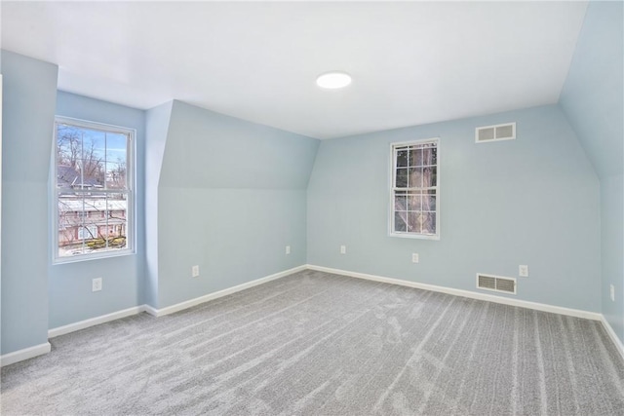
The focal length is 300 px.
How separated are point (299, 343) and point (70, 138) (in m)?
2.90

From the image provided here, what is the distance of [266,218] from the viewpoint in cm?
458

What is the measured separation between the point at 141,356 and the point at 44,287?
0.96 m

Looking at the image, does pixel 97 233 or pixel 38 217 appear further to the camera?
pixel 97 233

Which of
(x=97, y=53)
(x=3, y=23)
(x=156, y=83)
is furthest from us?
(x=156, y=83)

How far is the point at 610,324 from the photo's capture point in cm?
272

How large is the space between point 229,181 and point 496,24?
10.5ft

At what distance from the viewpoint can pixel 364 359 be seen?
7.69ft

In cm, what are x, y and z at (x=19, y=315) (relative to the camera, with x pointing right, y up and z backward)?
(-224, -82, -229)

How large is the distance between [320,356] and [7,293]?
2402 mm

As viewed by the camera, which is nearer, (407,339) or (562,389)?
(562,389)

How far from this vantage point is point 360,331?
284 cm

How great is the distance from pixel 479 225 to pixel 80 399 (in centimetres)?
409

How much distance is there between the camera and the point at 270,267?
463 centimetres

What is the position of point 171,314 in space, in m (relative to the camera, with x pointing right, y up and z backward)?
(-1.54, -1.16, -3.27)

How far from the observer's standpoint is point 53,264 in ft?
8.98

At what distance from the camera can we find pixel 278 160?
176 inches

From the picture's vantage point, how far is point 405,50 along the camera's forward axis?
2014 millimetres

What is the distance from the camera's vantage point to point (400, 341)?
2633mm

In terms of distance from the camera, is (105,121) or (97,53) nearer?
(97,53)

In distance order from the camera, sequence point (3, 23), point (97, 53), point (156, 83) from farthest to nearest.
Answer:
point (156, 83), point (97, 53), point (3, 23)

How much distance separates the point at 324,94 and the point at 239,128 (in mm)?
1343

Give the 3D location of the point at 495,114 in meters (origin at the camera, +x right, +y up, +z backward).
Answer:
(2.19, 1.11, -3.55)
